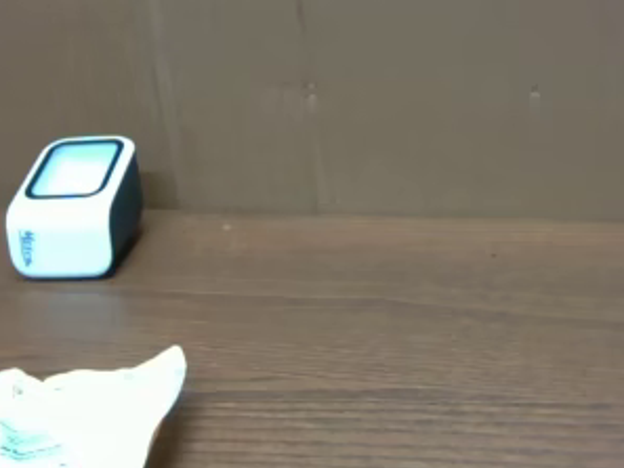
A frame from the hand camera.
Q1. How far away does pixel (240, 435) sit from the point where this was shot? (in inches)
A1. ~14.9 inches

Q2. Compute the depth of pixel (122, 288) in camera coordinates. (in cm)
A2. ~54.7 centimeters

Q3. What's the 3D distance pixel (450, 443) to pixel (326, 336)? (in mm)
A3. ~126 millimeters

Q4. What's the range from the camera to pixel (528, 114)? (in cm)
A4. ~57.0 centimeters

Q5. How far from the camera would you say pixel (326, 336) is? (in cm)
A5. ~46.0 centimeters

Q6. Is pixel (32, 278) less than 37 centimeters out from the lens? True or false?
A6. false

